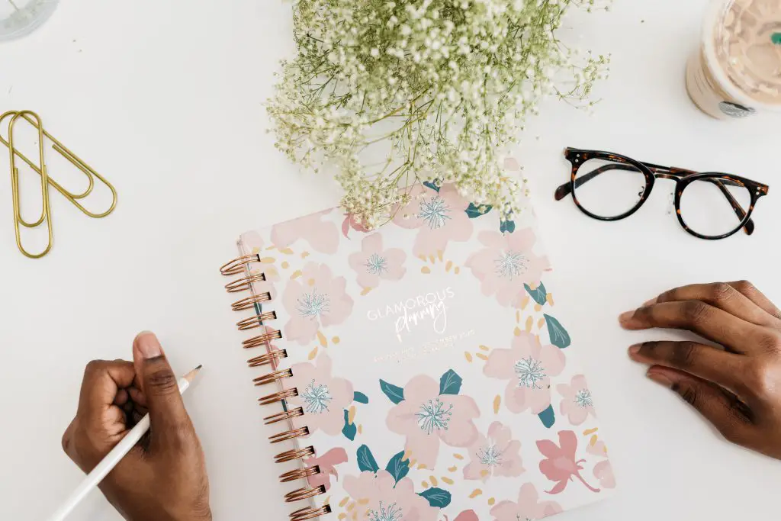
Under 20 in from the camera, the rose gold spiral binding at (x=271, y=378)?
Answer:
yes
Estimate the distance between the camera and the tortoiseshell eyeglass frame. Give it in inches. No need to be exact. Tell me briefly.
Answer:
The depth at the tortoiseshell eyeglass frame is 18 in.
Measure the straight-line distance from the eyeglasses at (x=637, y=182) to the rose gold spiral binding at (x=271, y=378). Give it in inches. No need to be exact. Answer in a sentence.
Answer:
From the eyeglasses at (x=637, y=182) to the rose gold spiral binding at (x=271, y=378) it is 11 in.
